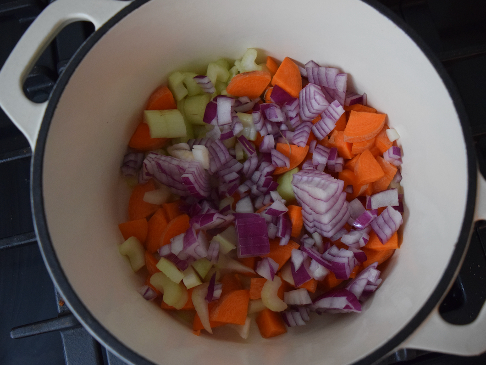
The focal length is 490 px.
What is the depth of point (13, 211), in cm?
38.0
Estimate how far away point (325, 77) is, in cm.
36.4
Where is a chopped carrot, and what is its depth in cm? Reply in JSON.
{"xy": [249, 84], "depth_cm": 36.4}
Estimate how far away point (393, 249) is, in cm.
34.5
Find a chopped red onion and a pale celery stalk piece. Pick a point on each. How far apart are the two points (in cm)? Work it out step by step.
Chopped red onion: at (387, 224), depth ≈ 33.8 cm
Pale celery stalk piece: at (165, 123), depth ≈ 36.0 cm
Gap in the image plane ≈ 17.5 cm
Depth gap = 36.0 - 33.8 = 2.2 cm
Distance = √(gap in the image plane² + depth gap²) = √(17.5² + 2.2²) = 17.6 cm
